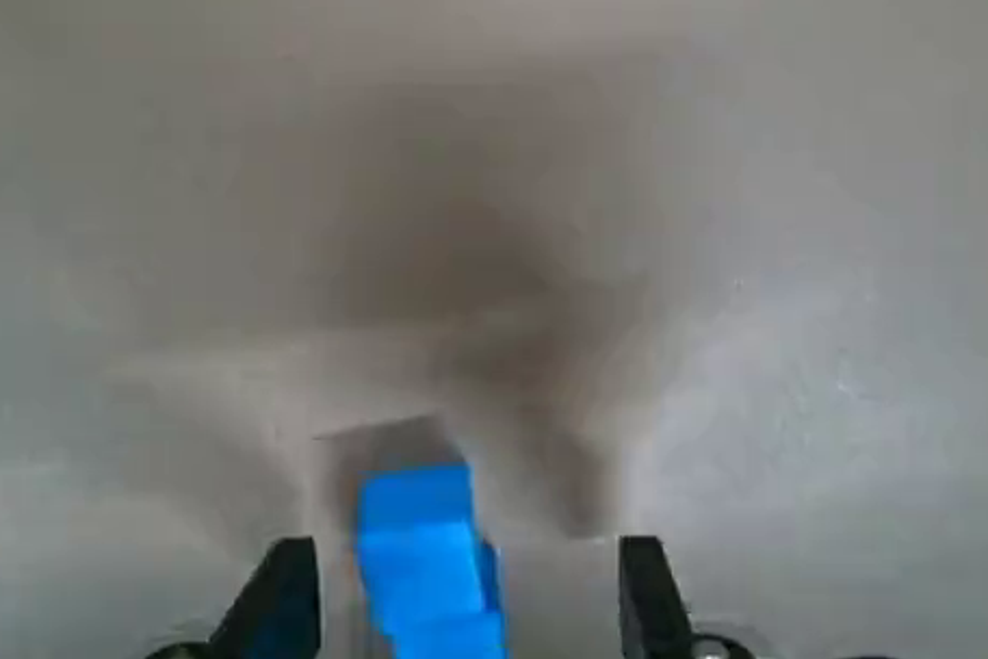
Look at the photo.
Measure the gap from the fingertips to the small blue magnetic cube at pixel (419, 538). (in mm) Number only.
27
